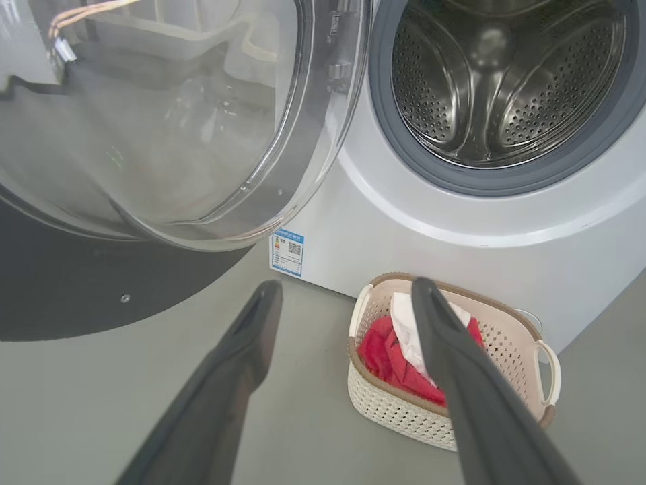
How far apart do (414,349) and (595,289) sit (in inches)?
11.55

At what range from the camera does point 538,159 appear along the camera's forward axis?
1.395 ft

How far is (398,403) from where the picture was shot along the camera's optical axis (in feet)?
1.342

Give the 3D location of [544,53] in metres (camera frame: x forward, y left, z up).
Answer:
(0.536, -0.389, 0.334)

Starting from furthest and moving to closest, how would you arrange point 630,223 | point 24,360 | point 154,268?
point 24,360 > point 630,223 > point 154,268

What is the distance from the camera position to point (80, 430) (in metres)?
0.453

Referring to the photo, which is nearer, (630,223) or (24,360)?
(630,223)

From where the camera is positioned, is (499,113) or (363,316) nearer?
(363,316)

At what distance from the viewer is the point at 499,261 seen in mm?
498

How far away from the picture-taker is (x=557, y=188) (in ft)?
1.388

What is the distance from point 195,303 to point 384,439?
0.397 metres

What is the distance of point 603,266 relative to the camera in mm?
441

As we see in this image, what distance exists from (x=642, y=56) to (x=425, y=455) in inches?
22.25

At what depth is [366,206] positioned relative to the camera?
0.527 m

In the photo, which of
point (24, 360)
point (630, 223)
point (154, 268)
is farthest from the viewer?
point (24, 360)

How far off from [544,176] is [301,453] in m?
0.502

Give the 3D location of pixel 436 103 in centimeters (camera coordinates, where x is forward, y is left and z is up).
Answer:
(67.9, -24.2, 29.6)

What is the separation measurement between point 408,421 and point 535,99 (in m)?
0.610

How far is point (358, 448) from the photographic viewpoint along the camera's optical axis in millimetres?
469

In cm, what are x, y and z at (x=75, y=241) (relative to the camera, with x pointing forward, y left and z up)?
(22.3, 16.2, 0.1)

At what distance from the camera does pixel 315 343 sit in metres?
0.596

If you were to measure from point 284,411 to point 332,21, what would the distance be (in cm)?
52.4

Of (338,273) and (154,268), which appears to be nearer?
(154,268)
